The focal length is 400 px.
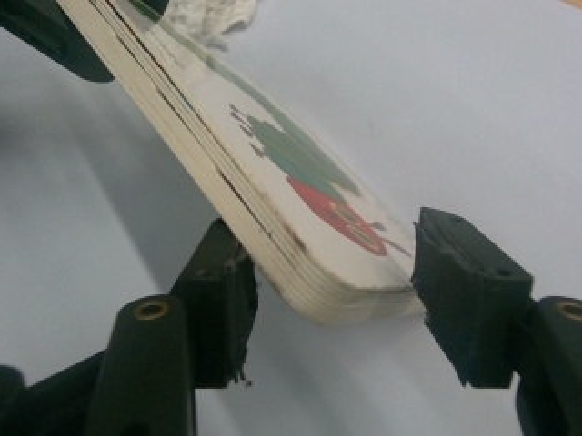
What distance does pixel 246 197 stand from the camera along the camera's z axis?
0.286ft

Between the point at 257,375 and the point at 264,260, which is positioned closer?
the point at 264,260

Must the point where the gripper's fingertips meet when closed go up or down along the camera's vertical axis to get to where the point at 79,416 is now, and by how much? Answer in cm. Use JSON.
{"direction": "down", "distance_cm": 2.3}

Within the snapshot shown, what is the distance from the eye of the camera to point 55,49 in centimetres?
16.0

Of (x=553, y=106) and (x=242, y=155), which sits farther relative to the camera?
(x=553, y=106)

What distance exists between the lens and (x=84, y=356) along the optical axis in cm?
17.8

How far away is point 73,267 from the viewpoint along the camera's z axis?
206 mm

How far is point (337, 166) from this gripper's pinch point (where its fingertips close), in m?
0.117

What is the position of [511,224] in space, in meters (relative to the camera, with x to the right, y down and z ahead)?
(0.111, 0.003, 0.195)

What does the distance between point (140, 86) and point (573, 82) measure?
269 millimetres

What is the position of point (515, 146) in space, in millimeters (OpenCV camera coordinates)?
(129, -41, 222)

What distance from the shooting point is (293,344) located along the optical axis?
0.172m

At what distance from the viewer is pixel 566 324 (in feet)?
0.201

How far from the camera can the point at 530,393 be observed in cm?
6.4

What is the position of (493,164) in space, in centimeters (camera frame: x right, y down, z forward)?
(11.3, -3.0, 21.7)

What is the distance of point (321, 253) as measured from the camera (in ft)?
0.274

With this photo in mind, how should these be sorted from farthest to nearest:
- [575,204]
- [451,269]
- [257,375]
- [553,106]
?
[553,106]
[575,204]
[257,375]
[451,269]

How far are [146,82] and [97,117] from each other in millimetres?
198

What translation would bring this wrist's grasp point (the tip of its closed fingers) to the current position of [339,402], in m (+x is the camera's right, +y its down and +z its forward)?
(0.008, 0.068, 0.045)

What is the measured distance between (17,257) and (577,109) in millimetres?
332

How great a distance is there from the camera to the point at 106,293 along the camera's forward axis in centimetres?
19.5

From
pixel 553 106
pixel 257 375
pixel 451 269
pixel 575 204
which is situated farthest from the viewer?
pixel 553 106

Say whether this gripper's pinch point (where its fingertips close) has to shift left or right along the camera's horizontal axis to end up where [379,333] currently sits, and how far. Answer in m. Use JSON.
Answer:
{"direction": "right", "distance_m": 0.027}

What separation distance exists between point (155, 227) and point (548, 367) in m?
0.193

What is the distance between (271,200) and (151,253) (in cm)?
13.9

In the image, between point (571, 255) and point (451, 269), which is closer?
point (451, 269)

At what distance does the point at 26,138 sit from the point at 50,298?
129 millimetres
